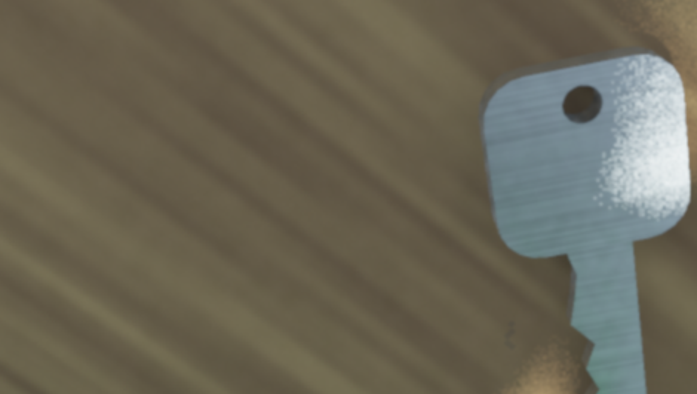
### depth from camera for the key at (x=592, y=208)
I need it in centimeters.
11.6 cm

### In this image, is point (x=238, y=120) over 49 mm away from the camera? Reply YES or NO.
YES

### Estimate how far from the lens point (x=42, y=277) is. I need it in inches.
4.7 in

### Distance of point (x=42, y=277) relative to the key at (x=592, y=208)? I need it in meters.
0.058 m

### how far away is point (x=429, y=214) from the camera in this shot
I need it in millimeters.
119 mm

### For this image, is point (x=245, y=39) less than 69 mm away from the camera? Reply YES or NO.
NO

